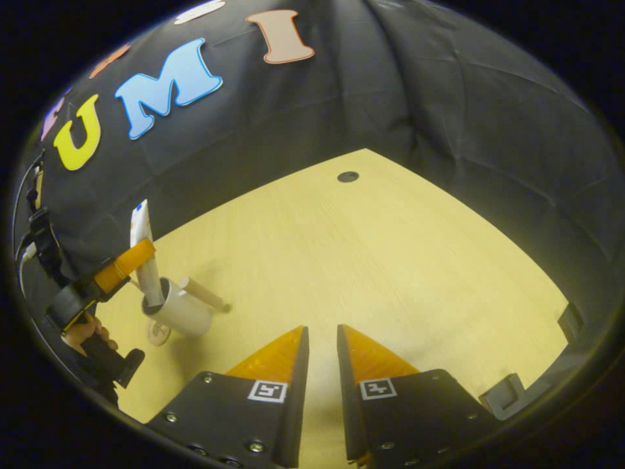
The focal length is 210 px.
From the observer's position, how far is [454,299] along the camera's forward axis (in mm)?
212

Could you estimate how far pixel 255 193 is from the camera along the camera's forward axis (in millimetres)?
571

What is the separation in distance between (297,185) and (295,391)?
0.519 meters

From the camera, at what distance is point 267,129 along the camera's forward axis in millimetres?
515

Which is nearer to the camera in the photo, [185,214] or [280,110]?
[280,110]

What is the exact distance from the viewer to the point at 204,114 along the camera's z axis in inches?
16.77

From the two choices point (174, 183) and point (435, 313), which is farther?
point (174, 183)

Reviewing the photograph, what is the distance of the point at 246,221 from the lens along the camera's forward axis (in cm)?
47.3

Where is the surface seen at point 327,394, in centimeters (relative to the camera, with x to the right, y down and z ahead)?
(1.5, 20.8, 17.2)

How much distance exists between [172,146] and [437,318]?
734mm

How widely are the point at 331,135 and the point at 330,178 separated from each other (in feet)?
0.631

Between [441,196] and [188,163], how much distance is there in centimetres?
65.7

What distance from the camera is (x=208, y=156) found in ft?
1.664

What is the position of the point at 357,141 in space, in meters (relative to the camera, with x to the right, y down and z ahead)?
(0.142, -0.344, 0.607)

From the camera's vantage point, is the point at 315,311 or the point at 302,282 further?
the point at 302,282

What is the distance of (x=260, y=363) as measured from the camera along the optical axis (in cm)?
9.0

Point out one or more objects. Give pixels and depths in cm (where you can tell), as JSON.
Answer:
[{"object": "light wooden desk", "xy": [372, 260], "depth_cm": 30.0}, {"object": "wooden handle", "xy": [204, 295], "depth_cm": 24.9}, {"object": "tube", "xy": [140, 233]}, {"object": "round coaster", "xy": [156, 332], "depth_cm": 27.3}, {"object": "white cup", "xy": [182, 316], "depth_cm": 23.4}]

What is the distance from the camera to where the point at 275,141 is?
543 millimetres
